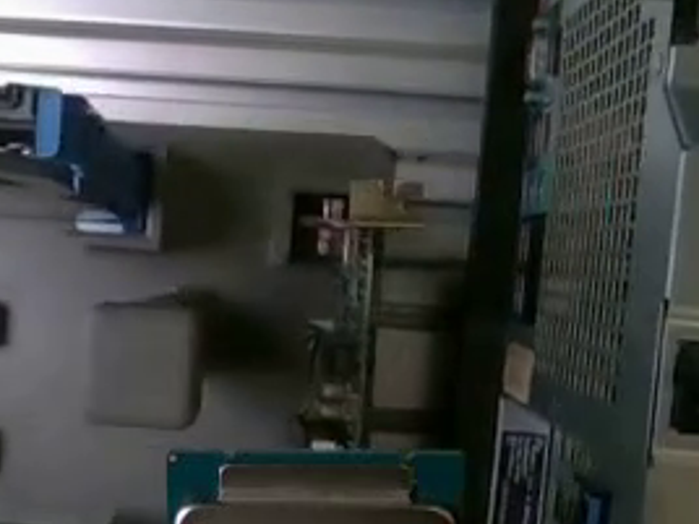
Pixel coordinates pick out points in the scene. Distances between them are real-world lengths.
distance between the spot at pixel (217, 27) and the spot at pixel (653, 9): 18 cm.
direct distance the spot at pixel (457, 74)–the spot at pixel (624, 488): 20 cm.
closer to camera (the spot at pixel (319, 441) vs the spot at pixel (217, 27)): The spot at pixel (319, 441).
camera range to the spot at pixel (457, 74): 39 cm.
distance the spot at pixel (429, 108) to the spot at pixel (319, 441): 14 cm.
